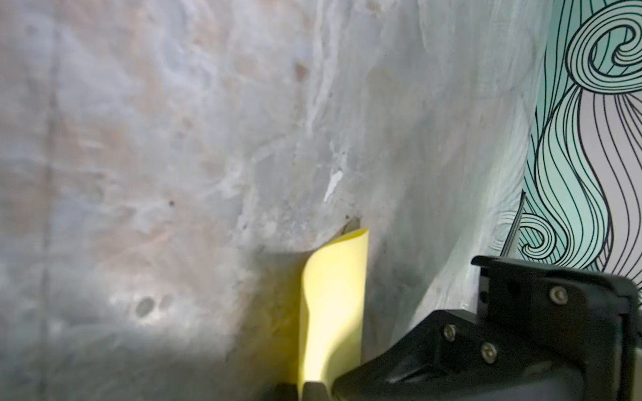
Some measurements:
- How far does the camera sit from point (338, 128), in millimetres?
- Maybe 99mm.
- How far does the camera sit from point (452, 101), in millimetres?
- Maybe 185mm.
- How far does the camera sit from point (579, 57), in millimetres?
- Maybe 526mm.
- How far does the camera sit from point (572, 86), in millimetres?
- Maybe 543mm.
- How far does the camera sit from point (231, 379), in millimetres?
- Maybe 76mm.
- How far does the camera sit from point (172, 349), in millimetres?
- Maybe 62mm.
